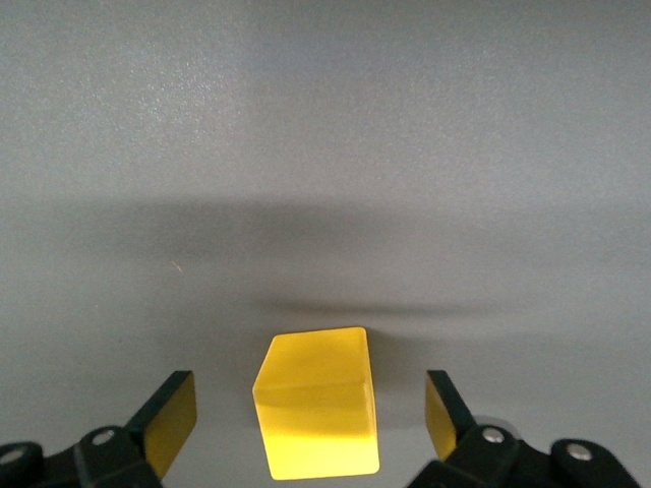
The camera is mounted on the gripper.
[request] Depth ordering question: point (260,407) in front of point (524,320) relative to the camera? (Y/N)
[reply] Y
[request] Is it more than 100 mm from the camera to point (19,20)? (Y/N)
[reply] Y
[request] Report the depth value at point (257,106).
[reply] Around 185 mm.
